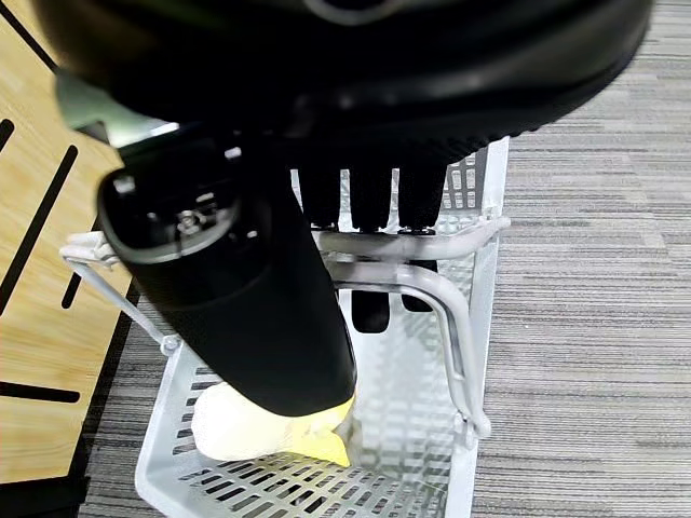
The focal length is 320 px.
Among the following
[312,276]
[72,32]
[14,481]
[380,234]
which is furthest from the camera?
[14,481]

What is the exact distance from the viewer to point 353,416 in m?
0.41

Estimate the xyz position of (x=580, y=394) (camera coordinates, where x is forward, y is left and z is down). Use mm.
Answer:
(544, -395, 211)

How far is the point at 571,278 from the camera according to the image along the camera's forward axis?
0.64 meters

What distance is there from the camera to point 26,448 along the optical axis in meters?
0.43

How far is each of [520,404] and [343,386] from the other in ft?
1.86

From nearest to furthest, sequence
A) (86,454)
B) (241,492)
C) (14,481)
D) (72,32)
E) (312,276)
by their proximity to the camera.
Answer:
1. (72,32)
2. (312,276)
3. (241,492)
4. (14,481)
5. (86,454)

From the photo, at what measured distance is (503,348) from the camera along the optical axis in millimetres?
588

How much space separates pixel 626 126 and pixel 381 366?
0.89 m

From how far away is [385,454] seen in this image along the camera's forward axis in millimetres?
392

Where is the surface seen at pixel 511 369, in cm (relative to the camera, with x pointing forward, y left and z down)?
(57.0, -29.2, 17.7)

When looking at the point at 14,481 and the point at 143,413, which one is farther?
the point at 143,413

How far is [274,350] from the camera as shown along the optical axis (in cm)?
7.4

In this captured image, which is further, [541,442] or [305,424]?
[541,442]

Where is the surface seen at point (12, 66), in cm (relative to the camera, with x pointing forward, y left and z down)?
(42.6, 44.7, -27.3)

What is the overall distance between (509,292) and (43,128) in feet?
2.68

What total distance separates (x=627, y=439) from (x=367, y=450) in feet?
1.43

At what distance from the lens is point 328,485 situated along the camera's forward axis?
29.6 centimetres

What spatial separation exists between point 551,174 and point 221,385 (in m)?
0.81

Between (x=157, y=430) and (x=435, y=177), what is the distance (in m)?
0.32

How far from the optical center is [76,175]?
1.720 ft

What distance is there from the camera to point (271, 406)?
0.10m

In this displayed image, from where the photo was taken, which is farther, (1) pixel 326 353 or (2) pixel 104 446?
(2) pixel 104 446
